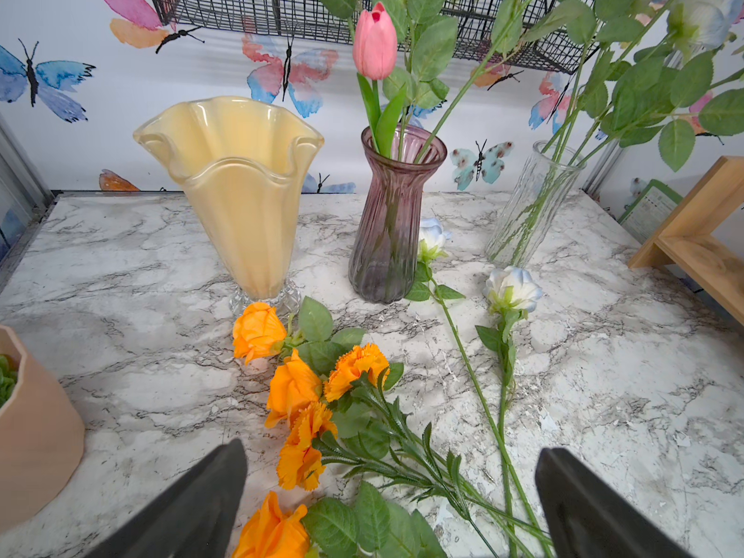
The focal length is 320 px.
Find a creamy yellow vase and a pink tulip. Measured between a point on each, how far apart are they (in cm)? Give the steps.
Creamy yellow vase: at (234, 147), depth ≈ 33.4 cm
Pink tulip: at (374, 51), depth ≈ 25.9 cm
Difference across the image ≈ 15.9 cm
Depth difference = 33.4 - 25.9 = 7.5 cm
Distance = √(difference across the image² + depth difference²) = √(15.9² + 7.5²) = 17.6 cm
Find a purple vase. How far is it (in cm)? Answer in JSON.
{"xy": [383, 256], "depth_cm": 41.8}
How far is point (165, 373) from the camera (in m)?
0.360
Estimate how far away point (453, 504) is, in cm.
29.1
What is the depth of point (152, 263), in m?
0.455
